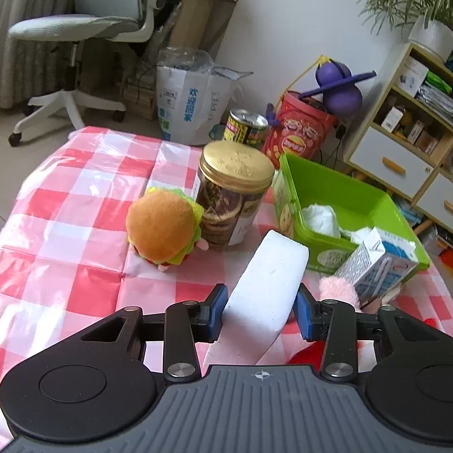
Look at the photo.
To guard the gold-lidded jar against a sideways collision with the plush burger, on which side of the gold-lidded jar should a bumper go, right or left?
left
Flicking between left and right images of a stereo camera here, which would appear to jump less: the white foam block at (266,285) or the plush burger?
the plush burger
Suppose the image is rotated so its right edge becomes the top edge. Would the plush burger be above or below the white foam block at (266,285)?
below
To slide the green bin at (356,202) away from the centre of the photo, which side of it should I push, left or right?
left
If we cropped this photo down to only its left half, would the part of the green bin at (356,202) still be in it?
no
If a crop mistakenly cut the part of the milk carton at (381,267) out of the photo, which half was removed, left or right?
right
